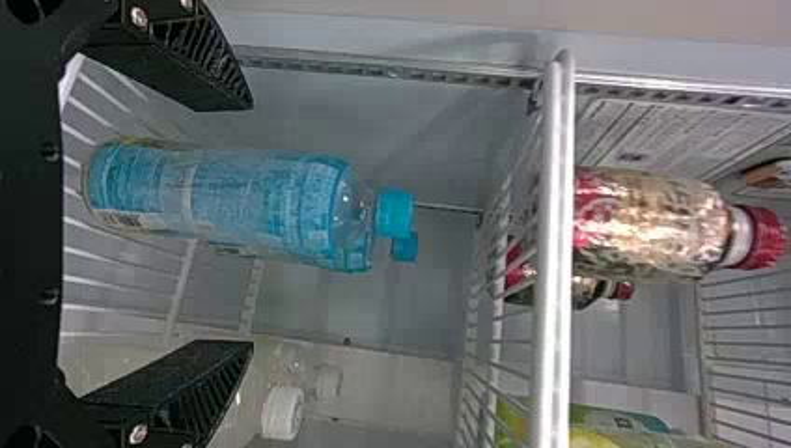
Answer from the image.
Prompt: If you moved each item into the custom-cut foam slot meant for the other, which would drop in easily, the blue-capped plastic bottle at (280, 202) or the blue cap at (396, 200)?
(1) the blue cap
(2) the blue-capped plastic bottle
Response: (1)

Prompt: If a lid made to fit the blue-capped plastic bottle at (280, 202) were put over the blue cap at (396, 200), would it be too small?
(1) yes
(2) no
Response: (2)

